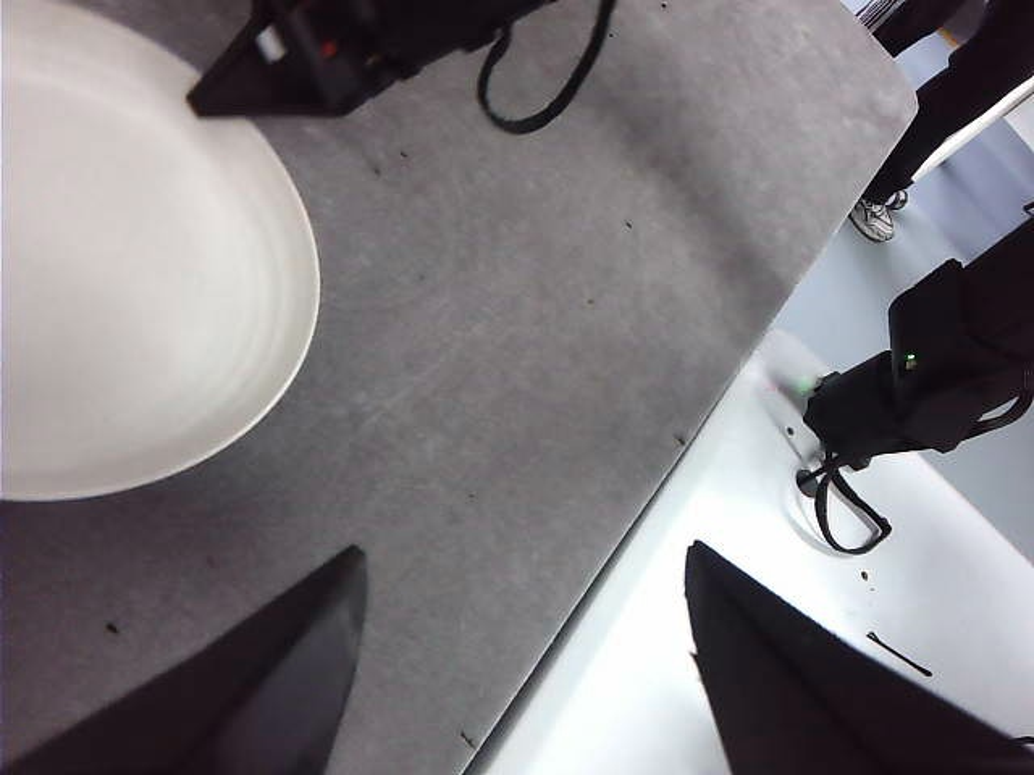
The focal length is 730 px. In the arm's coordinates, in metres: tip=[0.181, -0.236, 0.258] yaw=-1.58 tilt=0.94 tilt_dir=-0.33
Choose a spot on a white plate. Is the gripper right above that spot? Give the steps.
White plate: at (131, 260)
Going straight down, the gripper lands at: (308, 712)
Offset right in the image ≈ -0.108 m
Offset up in the image ≈ 0.168 m
Image right, in the arm's axes = (cos(yaw), sin(yaw)) = (cos(-1.58), sin(-1.58)) = (-0.009, -1.000)
Image up, in the arm's axes = (-sin(yaw), cos(yaw)) = (1.000, -0.009)
Move = offset right × image right + offset up × image up = -0.108 × (-0.009, -1.000) + 0.168 × (1.000, -0.009) = (0.169, 0.106) m
Target = tip + move = (0.181, -0.236) + (0.169, 0.106) = (0.350, -0.130) m
Length of the move = √(0.169² + 0.106²) = 0.199 m
Lined up (within 0.02 m)? 0.199 ≥ 0.02, so no
